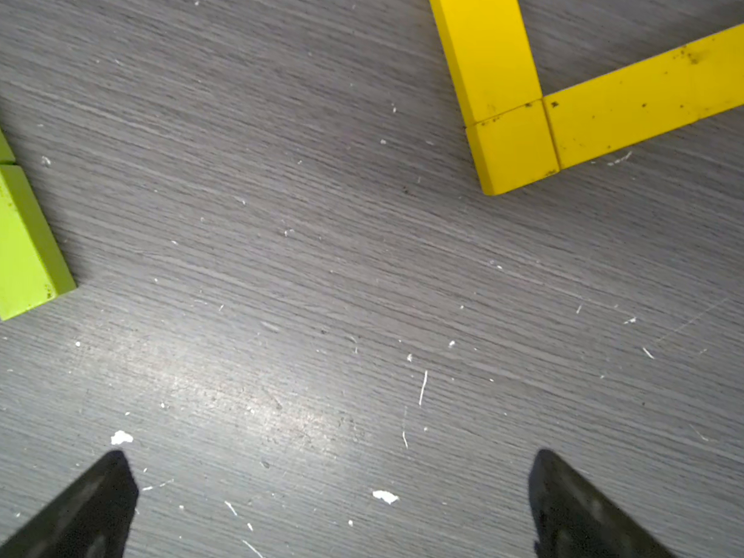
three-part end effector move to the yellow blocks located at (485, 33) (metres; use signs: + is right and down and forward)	+0.058, -0.082, +0.124
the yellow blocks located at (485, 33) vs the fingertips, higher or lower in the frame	higher
